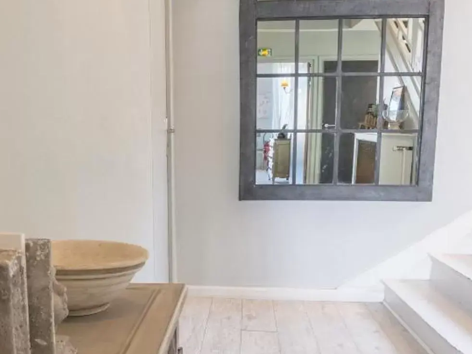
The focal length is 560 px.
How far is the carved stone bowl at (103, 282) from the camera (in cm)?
90.5
